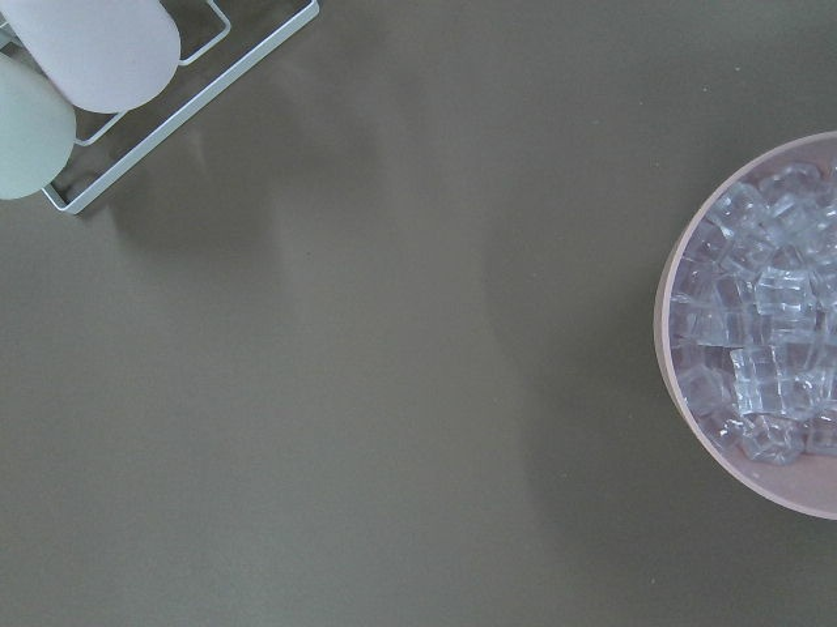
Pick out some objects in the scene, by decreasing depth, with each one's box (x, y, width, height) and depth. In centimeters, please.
white metal rack: [0, 0, 319, 214], 41.8 cm
clear plastic ice cube: [740, 414, 64, 51], 35.6 cm
clear plastic ice cube: [714, 274, 41, 36], 34.9 cm
clear plastic ice cube: [672, 257, 42, 45], 34.7 cm
clear plastic ice cube: [755, 266, 58, 54], 34.6 cm
clear plastic ice cube: [696, 405, 48, 46], 34.4 cm
clear plastic ice cube: [677, 364, 55, 51], 34.3 cm
clear plastic ice cube: [718, 231, 59, 50], 34.1 cm
pink bowl: [654, 132, 183, 388], 33.8 cm
clear plastic ice cube: [684, 221, 46, 43], 33.8 cm
clear plastic ice cube: [762, 196, 58, 50], 33.5 cm
clear plastic ice cube: [757, 162, 66, 43], 33.2 cm
clear plastic ice cube: [706, 183, 62, 53], 32.8 cm
white cup: [0, 54, 76, 146], 32.0 cm
white cup: [0, 0, 180, 114], 30.7 cm

